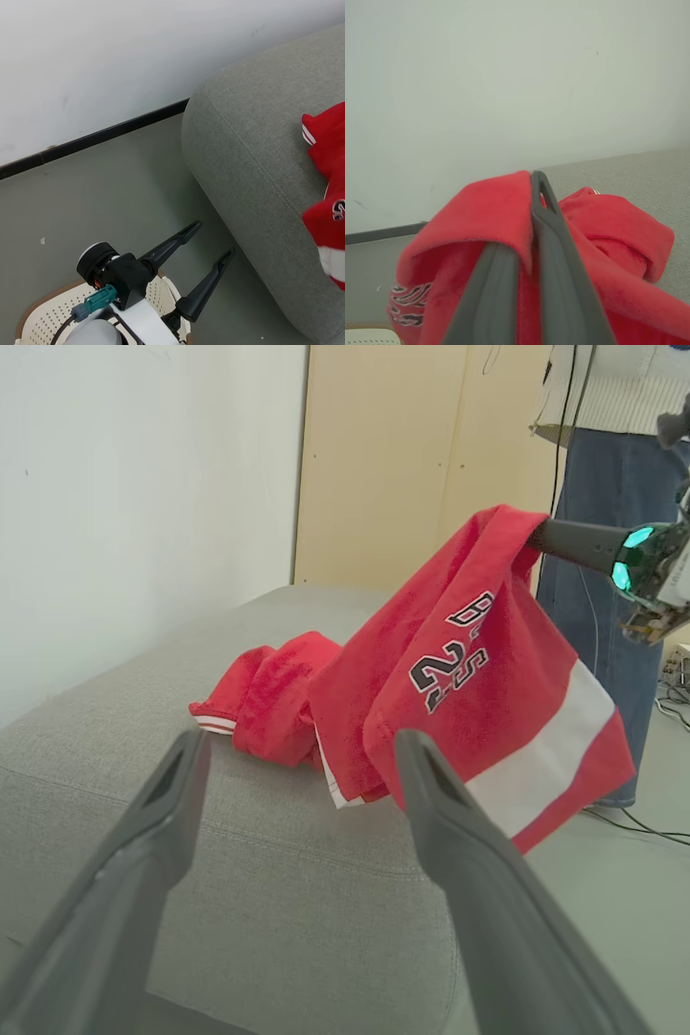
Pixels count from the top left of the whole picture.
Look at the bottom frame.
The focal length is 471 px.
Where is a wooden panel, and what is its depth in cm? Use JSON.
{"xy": [390, 460], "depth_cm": 154.7}
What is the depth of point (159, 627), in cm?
110.1
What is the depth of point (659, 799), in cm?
104.7
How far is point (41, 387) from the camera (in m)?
0.677
